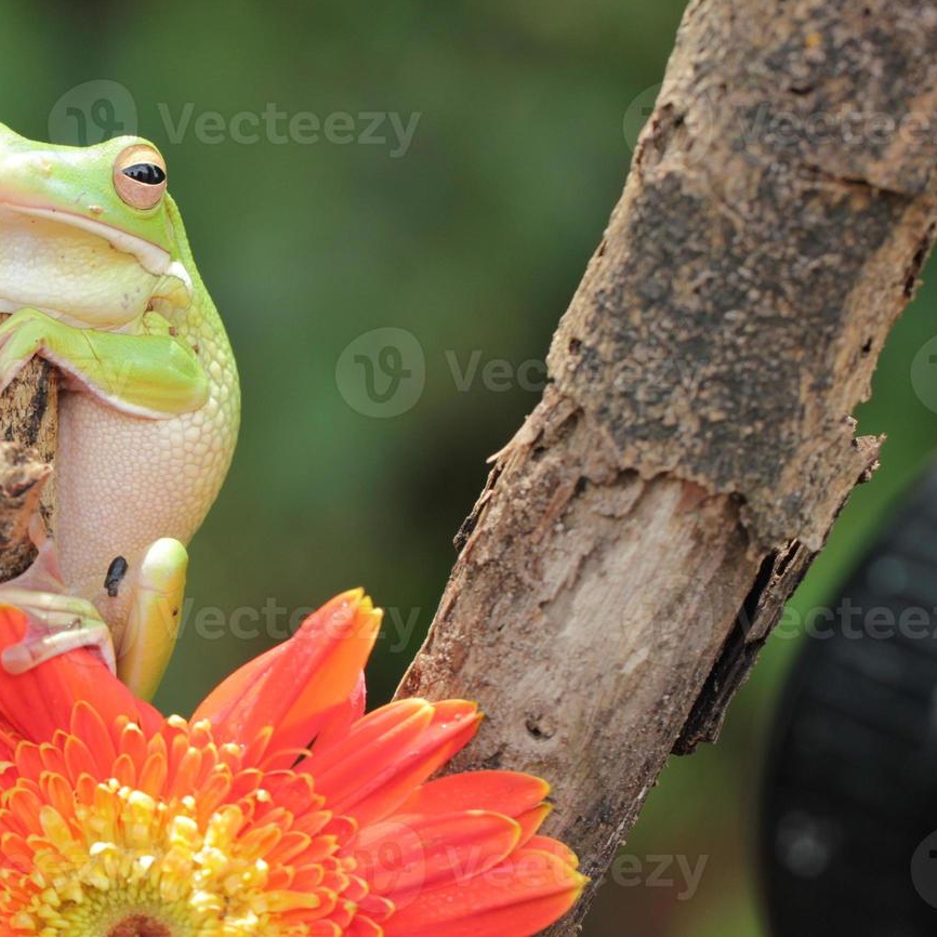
From the look of it, the green tree frog is 11 inches from the camera.
The photo places pixel 779,464 at a depth of 10 inches.
Looking through the camera, pixel 659,523 is about 10 inches away.
The distance between the lens and pixel 82,558 is 11 inches.
